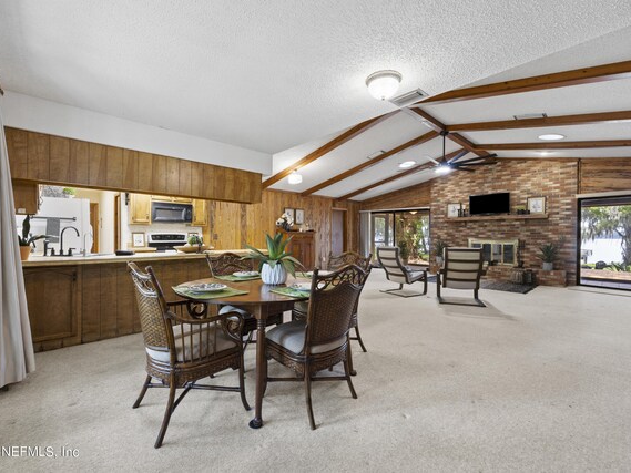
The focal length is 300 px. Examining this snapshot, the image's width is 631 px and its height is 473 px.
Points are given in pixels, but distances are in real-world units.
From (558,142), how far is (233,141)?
19.7 ft

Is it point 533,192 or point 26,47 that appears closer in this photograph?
point 26,47

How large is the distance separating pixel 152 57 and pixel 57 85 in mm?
1112

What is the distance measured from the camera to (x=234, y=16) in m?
1.75

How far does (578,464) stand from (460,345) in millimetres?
1631

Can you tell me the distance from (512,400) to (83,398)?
294 cm

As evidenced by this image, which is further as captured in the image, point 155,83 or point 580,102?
point 580,102

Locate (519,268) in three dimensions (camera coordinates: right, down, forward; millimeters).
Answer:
(4893, 771, 7344)

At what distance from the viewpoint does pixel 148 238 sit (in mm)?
5580

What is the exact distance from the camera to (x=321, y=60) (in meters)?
2.20

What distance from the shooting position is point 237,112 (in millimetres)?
3091

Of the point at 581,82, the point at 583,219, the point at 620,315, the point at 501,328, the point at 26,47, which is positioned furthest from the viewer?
the point at 583,219

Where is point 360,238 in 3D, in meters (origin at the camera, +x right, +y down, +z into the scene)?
(1.62, 0.08, 10.87)

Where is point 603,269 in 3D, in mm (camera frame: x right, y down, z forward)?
(6259, 722, 6671)

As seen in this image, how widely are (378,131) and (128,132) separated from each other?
4056 mm

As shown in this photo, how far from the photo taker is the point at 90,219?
6.33 meters

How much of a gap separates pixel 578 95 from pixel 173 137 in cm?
478

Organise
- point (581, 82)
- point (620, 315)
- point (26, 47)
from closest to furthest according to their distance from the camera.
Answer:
point (26, 47)
point (581, 82)
point (620, 315)

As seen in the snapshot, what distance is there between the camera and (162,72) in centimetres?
234

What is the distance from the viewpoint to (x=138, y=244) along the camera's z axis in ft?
18.0

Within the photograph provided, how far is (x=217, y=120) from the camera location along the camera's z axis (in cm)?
330

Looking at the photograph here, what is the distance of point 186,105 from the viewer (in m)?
2.94

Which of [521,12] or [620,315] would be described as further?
[620,315]
